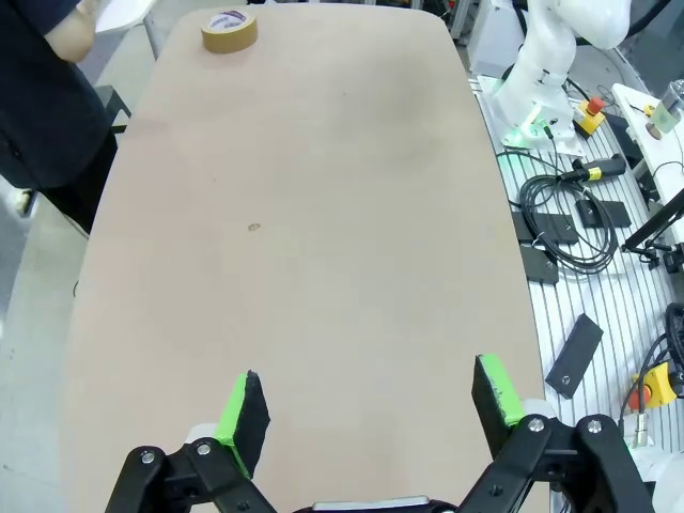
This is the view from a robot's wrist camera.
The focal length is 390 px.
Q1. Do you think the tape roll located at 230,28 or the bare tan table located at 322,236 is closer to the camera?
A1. The bare tan table.

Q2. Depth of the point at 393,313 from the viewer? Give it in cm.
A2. Around 44.4 cm.

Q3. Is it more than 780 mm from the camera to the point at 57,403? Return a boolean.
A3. True

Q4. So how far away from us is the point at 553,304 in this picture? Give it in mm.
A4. Around 619 mm.

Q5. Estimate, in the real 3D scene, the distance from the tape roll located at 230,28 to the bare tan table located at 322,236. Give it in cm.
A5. Around 44.6 cm.

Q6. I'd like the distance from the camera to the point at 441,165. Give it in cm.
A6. Around 54.4 cm.

